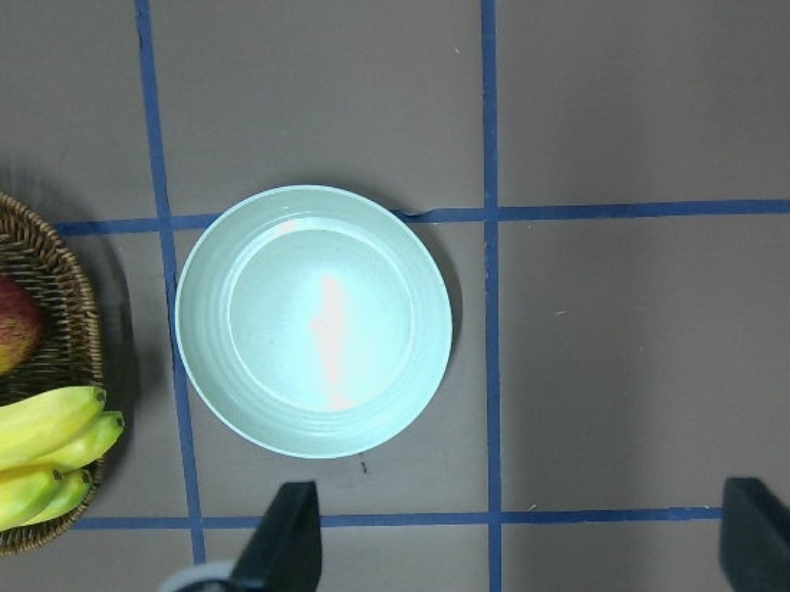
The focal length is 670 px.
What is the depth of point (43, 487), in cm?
44.4
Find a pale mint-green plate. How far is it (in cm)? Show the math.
Position in the image: (313, 328)
Edges: (189, 260), (438, 384)
Span in pixels = sqrt((438 - 189)**2 + (384 - 260)**2) = 278 px
Real span ~ 19.6 cm
Depth = focal length * real span / span in pixels = 670 * 19.6 / 278 = 47.2 cm
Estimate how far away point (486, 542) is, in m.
0.534
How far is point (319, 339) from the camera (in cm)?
49.8
